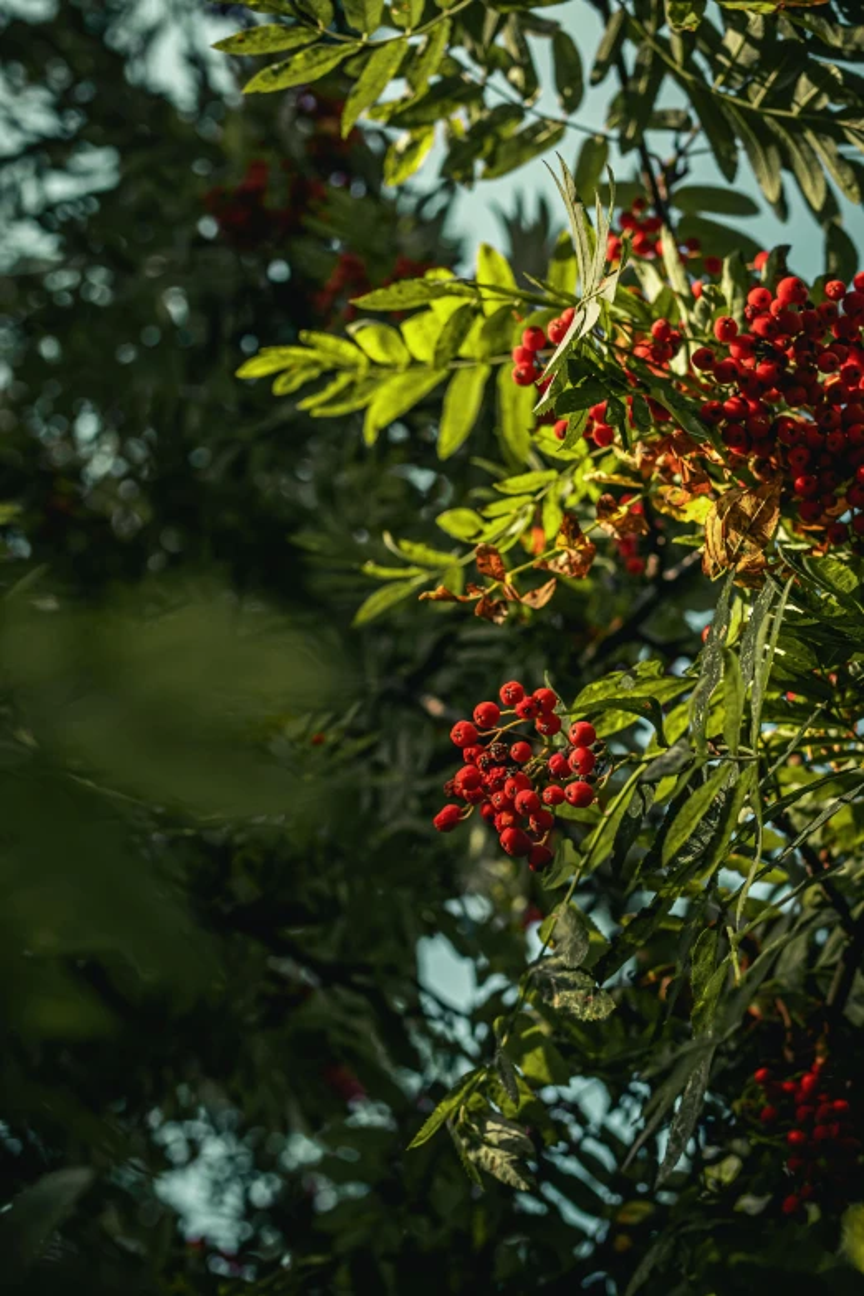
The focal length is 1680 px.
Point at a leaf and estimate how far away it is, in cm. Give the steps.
Location: (686, 1118)
Edges: (657, 1187), (710, 1053)
Span in the image = sqrt((710 - 657)^2 + (1187 - 1053)^2) = 144 px
Real span ≈ 4.6 cm
Distance from the camera = focal length * real span / span in the image = 1680 * 4.6 / 144 = 53.7 cm
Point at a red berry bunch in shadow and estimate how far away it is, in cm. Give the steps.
Location: (520, 770)
Edges: (504, 849), (537, 689)
Span in the image = sqrt((537 - 504)^2 + (849 - 689)^2) = 163 px
Real span ≈ 5.6 cm
Distance from the camera = focal length * real span / span in the image = 1680 * 5.6 / 163 = 57.7 cm
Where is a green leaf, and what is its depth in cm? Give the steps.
Location: (300, 68)
Edges: (244, 91), (358, 47)
Span in the image = sqrt((358 - 244)^2 + (91 - 47)^2) = 122 px
Real span ≈ 4.8 cm
Distance from the camera = focal length * real span / span in the image = 1680 * 4.8 / 122 = 66.1 cm
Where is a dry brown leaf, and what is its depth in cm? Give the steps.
Location: (740, 530)
Edges: (712, 576), (768, 482)
Span in the image = sqrt((768 - 712)^2 + (576 - 482)^2) = 109 px
Real span ≈ 3.5 cm
Distance from the camera = focal length * real span / span in the image = 1680 * 3.5 / 109 = 53.9 cm
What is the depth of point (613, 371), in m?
0.553
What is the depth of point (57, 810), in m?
0.369
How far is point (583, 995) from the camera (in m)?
0.545
